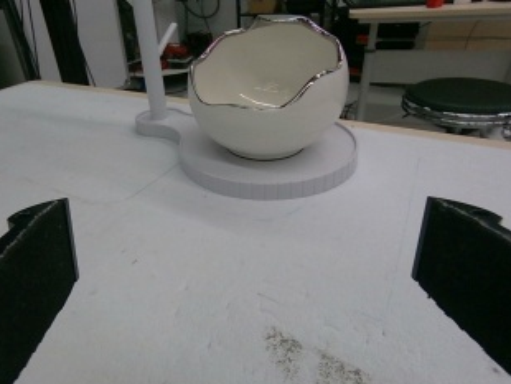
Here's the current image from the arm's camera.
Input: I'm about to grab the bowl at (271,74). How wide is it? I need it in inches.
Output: Approximately 5.0 in.
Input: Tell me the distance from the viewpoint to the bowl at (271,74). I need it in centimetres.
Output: Approximately 33.6 cm.
